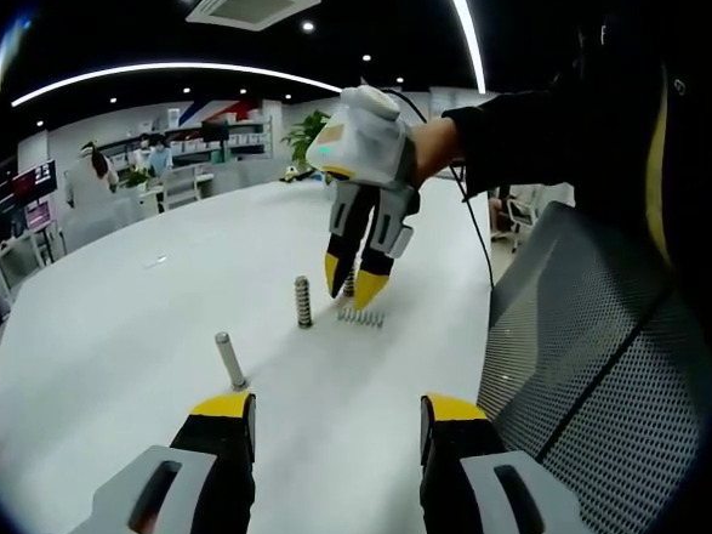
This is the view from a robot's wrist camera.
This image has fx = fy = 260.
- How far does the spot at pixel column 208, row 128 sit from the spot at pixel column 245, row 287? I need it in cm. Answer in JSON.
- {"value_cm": 404.4}
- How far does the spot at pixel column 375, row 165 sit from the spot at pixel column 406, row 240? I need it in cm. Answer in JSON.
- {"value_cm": 7.9}
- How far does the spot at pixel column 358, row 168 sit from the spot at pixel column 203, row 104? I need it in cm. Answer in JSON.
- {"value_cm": 637.8}
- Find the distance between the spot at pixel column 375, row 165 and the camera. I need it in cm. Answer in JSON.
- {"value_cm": 18.2}
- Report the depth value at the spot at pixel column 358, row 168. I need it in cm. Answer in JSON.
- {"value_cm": 18.3}
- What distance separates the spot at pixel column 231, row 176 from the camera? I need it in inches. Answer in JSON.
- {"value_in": 83.1}
